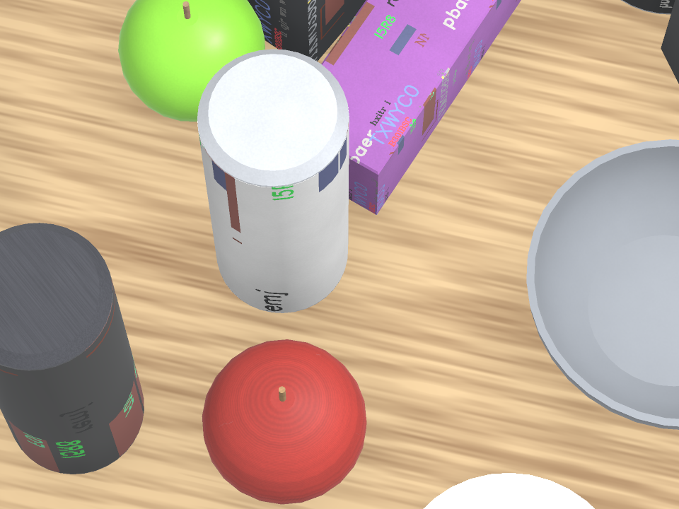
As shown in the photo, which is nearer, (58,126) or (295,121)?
(295,121)

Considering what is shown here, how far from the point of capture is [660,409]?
830mm

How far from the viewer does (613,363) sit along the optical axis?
2.780 feet

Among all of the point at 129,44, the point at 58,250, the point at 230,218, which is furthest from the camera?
the point at 129,44

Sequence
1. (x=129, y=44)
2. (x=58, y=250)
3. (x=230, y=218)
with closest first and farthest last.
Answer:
(x=58, y=250)
(x=230, y=218)
(x=129, y=44)

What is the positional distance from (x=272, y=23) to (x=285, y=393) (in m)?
0.180

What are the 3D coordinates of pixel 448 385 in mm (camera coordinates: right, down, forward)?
(43, 52, 849)

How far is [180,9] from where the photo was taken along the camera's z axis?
2.787 feet

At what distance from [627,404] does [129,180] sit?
0.733ft

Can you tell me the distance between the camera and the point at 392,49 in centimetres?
85.7

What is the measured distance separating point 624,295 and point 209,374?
0.169 m

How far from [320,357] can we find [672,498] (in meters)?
0.150

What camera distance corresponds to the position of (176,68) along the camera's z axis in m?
0.847

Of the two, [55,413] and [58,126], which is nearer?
[55,413]

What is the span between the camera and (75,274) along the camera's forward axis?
28.44 inches

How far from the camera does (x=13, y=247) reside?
726mm

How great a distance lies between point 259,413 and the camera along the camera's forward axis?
0.785m

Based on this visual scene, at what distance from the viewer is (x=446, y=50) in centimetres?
85.7

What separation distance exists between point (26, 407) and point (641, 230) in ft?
0.872

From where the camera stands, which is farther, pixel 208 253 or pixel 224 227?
pixel 208 253

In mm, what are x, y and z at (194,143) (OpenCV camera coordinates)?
(-60, -46, 888)

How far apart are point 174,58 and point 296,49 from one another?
6.5 cm

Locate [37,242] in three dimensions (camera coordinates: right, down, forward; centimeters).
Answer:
(-10.3, -0.4, 72.7)
